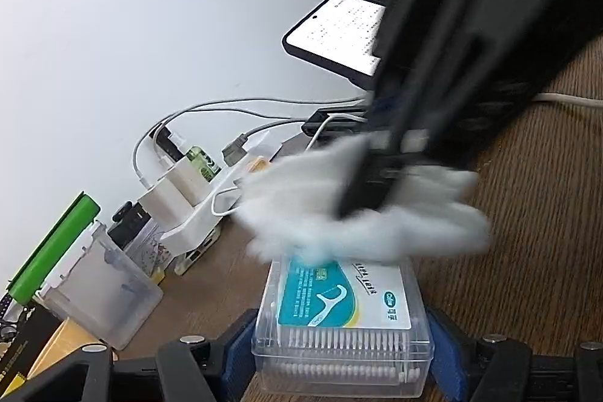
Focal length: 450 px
- How far would I have to move to get from the smartphone seen at (334, 36) to the cloth seen at (290, 201) in a straight line?
[A] 13.1 centimetres
[B] 37.3 centimetres
[C] 26.3 centimetres
[D] 18.5 centimetres
- D
- Do you know how wide the container seen at (337, 329) is?
[A] 4.9 centimetres
[B] 2.5 centimetres
- A
- depth of the smartphone
[A] 55.1 centimetres
[B] 97.8 centimetres
[C] 17.5 centimetres
[D] 31.0 centimetres
- D
